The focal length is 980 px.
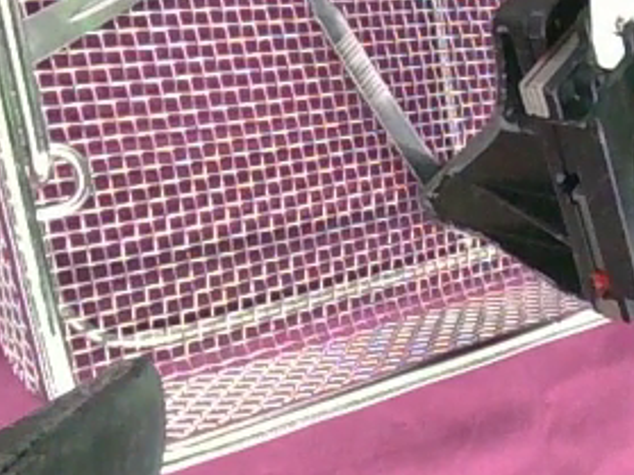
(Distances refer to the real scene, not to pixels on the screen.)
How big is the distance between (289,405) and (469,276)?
0.13 meters

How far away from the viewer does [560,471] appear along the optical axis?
0.40 meters

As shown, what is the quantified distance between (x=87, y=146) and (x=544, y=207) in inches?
5.32

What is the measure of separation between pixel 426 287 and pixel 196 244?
9.2 centimetres

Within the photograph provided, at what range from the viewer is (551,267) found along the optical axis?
0.30 meters

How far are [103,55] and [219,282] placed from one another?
7.8 cm

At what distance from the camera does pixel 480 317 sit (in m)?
0.34

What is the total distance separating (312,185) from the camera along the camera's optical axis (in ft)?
1.11

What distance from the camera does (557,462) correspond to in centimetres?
39.8

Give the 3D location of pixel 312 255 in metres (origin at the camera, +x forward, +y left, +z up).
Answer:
(0.338, 0.000, -0.006)

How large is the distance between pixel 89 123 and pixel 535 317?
0.15 metres

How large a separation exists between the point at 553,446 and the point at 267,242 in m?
0.16

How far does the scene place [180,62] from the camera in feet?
1.02

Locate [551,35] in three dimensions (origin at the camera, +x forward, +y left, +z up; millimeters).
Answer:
(231, -57, 49)

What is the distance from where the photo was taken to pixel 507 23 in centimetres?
23.8

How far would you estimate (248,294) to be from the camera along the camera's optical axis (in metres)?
0.33

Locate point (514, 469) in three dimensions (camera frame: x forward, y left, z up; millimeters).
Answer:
(385, -80, -94)

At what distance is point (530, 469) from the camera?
39.0 cm
